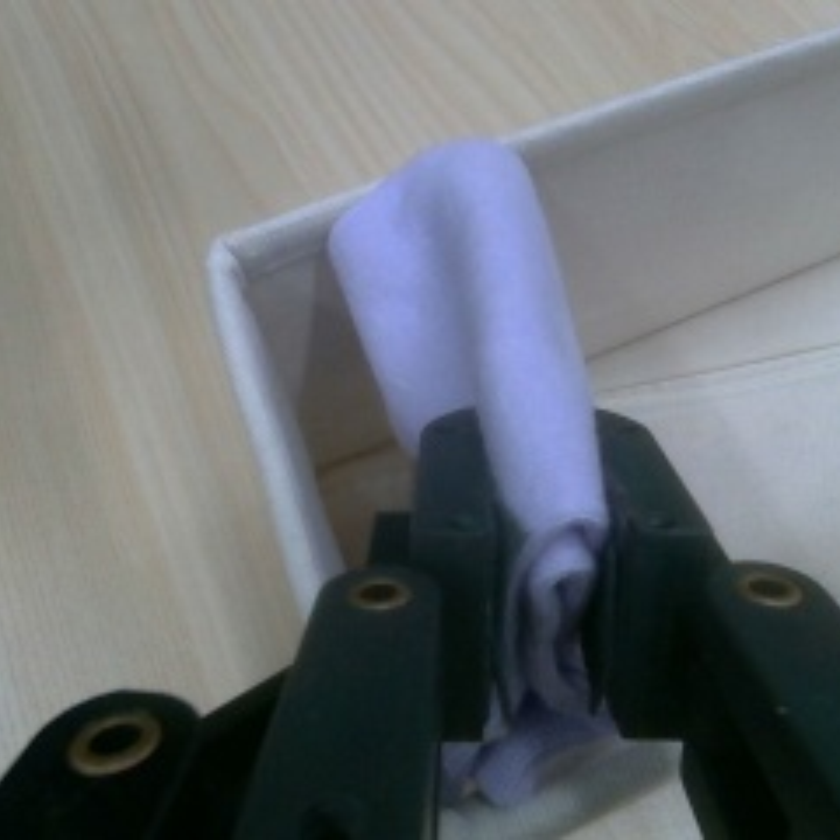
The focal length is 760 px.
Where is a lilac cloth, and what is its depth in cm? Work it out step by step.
Location: (439, 243)
Opposite edges: (422, 154), (556, 751)
Size in the image = sqrt((556 - 422)**2 + (751 - 154)**2) = 612 px
Real size ~ 7.6 cm
Distance = focal length * real size / size in the image = 760 * 7.6 / 612 = 9.4 cm
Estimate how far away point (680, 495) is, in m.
0.082
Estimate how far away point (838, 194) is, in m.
0.203
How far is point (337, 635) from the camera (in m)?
0.063
